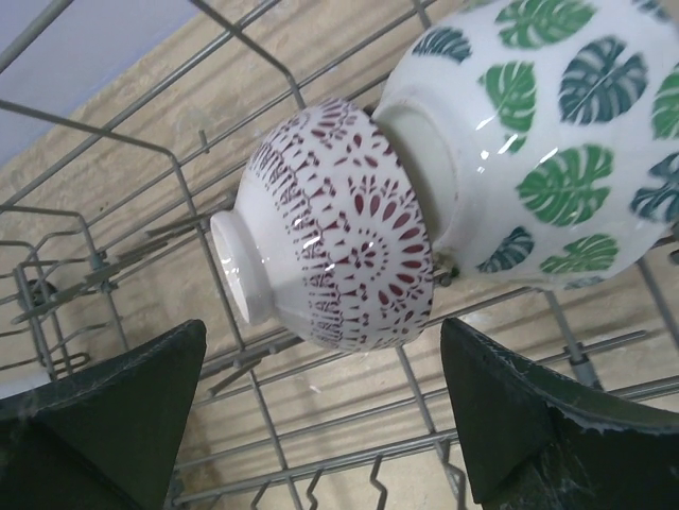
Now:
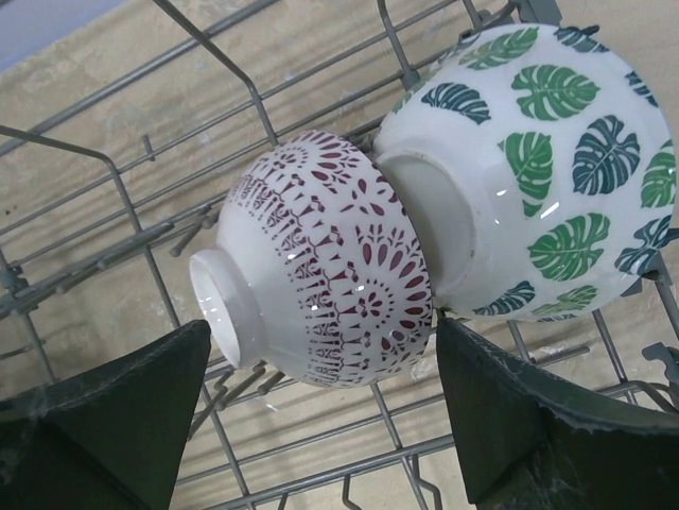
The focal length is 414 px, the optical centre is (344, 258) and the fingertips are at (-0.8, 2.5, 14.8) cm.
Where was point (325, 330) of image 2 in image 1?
[321, 282]
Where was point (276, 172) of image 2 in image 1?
[281, 135]
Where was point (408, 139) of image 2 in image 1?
[400, 91]
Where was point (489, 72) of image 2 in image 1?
[476, 12]
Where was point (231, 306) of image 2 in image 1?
[240, 263]
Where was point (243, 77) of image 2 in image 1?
[280, 66]
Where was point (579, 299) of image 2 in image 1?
[596, 253]
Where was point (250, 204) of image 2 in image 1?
[257, 166]
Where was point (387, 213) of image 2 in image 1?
[381, 164]
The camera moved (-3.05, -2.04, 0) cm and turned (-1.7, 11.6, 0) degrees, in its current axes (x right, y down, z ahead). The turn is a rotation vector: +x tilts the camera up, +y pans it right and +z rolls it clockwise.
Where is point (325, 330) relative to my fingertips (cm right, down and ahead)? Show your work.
In image 1: (321, 282)
Lens distortion: small
With the camera's turn undone = (321, 282) rotated by (1.7, -11.6, 0) degrees = (235, 270)
Parallax in x = 235 - 325 = -90 px
Pixels from centre = 235 - 344 = -109 px
Depth = (focal length * move right - pixels from centre * move ahead) / parallax = (414 * (-3.05) - (-109) * 0) / (-90) = (-1262.7 - 0) / (-90) = -1262.7 / (-90) = 14.0 cm
Right of the camera = (x - centre x) * depth / focal length = (325 - 344) * 14.0 / 414 = -0.6 cm
Down from the camera = (y - centre y) * depth / focal length = (330 - 258) * 14.0 / 414 = 2.4 cm
Offset = (right, down, depth) - fingertips = (-0.6, 2.4, 14.0) - (-0.8, 2.5, 14.8) = (0.2, -0.1, -0.8) cm
Between the fingers? yes
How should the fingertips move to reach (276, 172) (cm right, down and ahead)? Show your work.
In image 1: (281, 135)
Lens distortion: small
With the camera's turn undone = (281, 135) rotated by (1.7, -11.6, 0) degrees = (190, 114)
Parallax in x = 190 - 276 = -86 px
Pixels from centre = 190 - 344 = -154 px
Depth = (focal length * move right - pixels from centre * move ahead) / parallax = (414 * (-3.05) - (-154) * 0) / (-86) = (-1262.7 - 0) / (-86) = -1262.7 / (-86) = 14.7 cm
Right of the camera = (x - centre x) * depth / focal length = (276 - 344) * 14.7 / 414 = -2.4 cm
Down from the camera = (y - centre y) * depth / focal length = (172 - 258) * 14.7 / 414 = -3.1 cm
Offset = (right, down, depth) - fingertips = (-2.4, -3.1, 14.7) - (-0.8, 2.5, 14.8) = (-1.6, -5.6, -0.1) cm
Between the fingers? no
